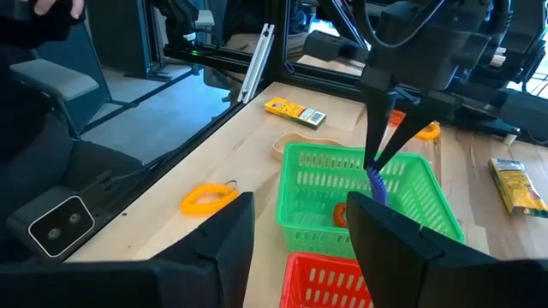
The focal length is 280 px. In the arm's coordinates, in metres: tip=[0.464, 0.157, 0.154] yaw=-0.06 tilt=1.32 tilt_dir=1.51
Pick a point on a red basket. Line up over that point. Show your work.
Red basket: pixel (330, 280)
Spot straight below the gripper: below the picture
Offset right in the picture ~ 0.030 m
Offset up in the picture ~ 0.037 m
Picture right, in the arm's axes = (cos(yaw), sin(yaw)) = (cos(-0.06), sin(-0.06)) = (0.998, -0.060)
Picture up, in the arm's axes = (-sin(yaw), cos(yaw)) = (0.060, 0.998)
Move = offset right * picture right + offset up * picture up = 0.030 * (0.998, -0.060) + 0.037 * (0.060, 0.998) = (0.032, 0.035) m
Goal = tip + move = (0.464, 0.157) + (0.032, 0.035) = (0.496, 0.192) m
Length of the move = sqrt(0.032**2 + 0.035**2) = 0.047 m
Lined up before the move (within 0.02 m)? 0.047 >= 0.02, so no
